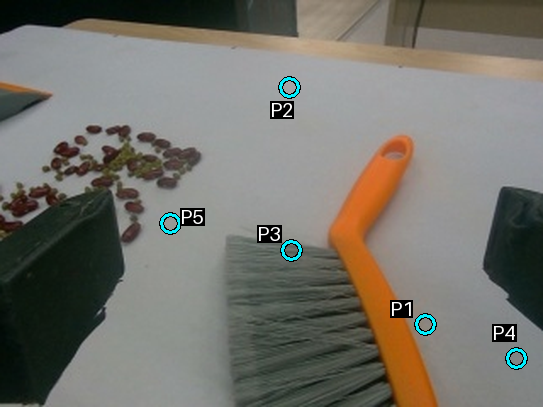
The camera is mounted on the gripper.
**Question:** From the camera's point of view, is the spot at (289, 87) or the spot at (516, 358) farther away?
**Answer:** the spot at (289, 87)

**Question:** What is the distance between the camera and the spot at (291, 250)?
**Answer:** approximately 201 millimeters

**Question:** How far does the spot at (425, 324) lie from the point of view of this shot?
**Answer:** approximately 176 millimeters

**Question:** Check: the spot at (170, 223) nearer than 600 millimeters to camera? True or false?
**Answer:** true

